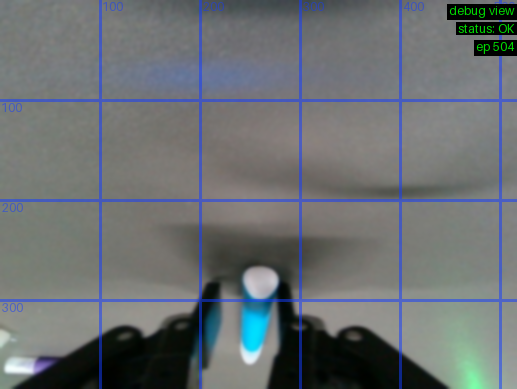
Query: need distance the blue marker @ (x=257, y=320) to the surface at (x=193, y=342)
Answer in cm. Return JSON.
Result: {"answer_cm": 4.4}
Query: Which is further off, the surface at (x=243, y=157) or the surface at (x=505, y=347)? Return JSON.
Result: {"answer": "surface at (x=505, y=347)"}
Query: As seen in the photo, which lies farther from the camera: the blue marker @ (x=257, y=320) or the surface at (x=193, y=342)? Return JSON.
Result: {"answer": "blue marker @ (x=257, y=320)"}
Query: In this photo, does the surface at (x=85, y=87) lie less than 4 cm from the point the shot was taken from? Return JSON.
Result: {"answer": false}
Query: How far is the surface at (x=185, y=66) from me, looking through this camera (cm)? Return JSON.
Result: {"answer_cm": 6.7}
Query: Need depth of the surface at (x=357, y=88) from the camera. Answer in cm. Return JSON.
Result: {"answer_cm": 6.8}
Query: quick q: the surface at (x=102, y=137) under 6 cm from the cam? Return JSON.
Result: {"answer": false}
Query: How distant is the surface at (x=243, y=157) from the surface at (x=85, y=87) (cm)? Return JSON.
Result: {"answer_cm": 4.1}
